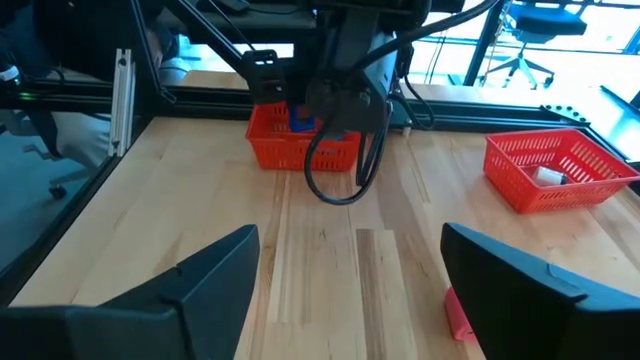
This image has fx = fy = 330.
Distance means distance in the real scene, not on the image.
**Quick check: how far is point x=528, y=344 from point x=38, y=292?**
Around 0.387 m.

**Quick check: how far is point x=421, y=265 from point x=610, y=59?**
Around 3.942 m.

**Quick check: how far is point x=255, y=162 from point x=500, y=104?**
Around 0.469 m.

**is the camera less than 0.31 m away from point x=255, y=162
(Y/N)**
N.

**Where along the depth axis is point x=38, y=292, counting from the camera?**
Around 0.294 m.

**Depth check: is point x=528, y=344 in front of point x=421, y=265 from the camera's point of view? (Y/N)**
Y.

